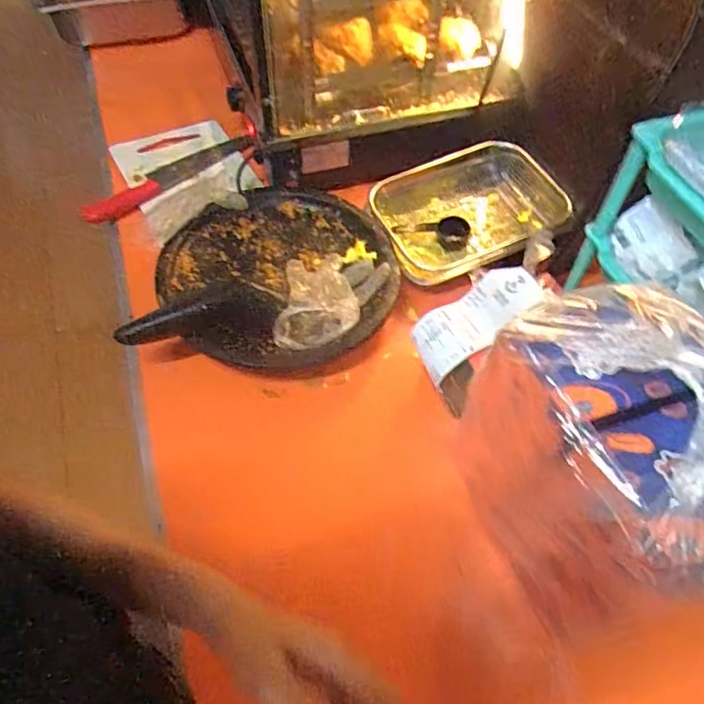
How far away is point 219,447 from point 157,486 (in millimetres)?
90

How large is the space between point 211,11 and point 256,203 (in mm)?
541

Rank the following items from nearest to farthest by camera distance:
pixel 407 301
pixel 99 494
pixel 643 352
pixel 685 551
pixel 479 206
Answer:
1. pixel 685 551
2. pixel 643 352
3. pixel 99 494
4. pixel 407 301
5. pixel 479 206

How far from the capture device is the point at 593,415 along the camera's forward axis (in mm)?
450

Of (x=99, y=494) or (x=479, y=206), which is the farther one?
(x=479, y=206)

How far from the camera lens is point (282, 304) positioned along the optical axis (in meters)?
0.747

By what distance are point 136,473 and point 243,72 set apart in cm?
83.3

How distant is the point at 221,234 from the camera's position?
877mm

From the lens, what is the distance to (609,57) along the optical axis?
87.0 cm

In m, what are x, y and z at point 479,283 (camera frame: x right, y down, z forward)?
(0.164, -0.088, 0.711)

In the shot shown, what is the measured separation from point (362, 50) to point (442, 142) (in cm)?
19.6

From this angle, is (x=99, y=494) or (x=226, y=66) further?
(x=226, y=66)

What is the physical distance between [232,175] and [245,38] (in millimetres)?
285

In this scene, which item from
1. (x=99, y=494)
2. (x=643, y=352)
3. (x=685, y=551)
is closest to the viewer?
(x=685, y=551)

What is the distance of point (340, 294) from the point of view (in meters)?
0.767

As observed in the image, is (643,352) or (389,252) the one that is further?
(389,252)

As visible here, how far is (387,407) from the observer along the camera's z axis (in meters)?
0.782

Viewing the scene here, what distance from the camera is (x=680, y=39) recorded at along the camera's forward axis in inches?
32.02

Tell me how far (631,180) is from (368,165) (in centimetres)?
46.5

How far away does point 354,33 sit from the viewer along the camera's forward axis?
2.922 feet

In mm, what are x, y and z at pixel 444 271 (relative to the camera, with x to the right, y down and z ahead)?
(139, -120, 834)

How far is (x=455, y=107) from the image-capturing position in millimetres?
938

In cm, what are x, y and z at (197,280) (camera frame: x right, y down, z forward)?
(-22.8, -10.5, 81.6)
